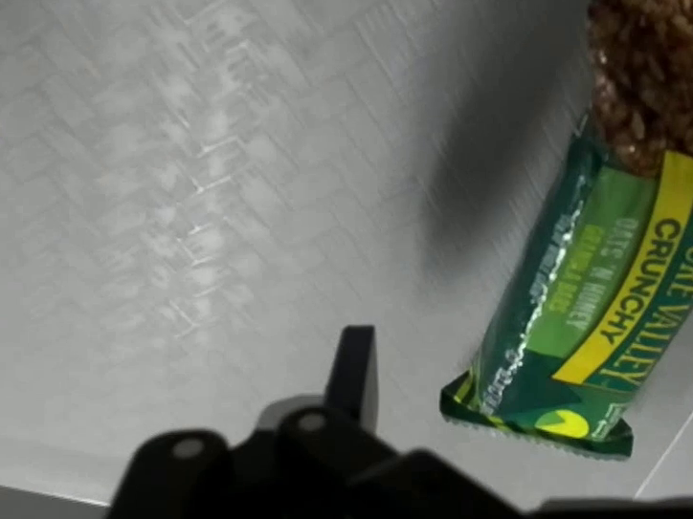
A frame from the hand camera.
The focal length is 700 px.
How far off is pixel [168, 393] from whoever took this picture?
Depth: 23.0 centimeters.
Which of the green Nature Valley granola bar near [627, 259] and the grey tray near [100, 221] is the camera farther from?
The grey tray, it's more distant.
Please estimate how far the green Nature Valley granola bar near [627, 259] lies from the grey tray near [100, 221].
About 13.5 centimeters, straight-line.
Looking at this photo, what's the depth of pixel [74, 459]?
The camera is 25.7 centimeters from pixel [74, 459].
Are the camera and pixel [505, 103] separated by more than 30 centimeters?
no
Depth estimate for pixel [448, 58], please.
It's about 15.4 centimeters away.
